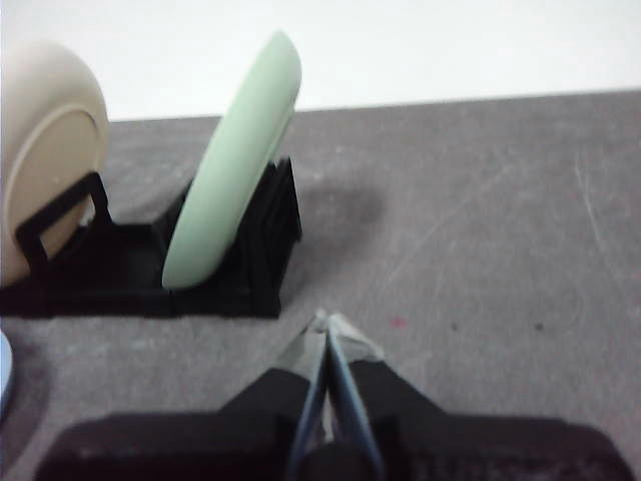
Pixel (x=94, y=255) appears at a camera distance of 16 in.
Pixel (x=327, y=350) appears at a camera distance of 4 in.
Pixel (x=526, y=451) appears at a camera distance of 2 in.
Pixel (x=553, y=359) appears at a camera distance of 11 in.
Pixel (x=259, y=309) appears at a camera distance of 13 in.
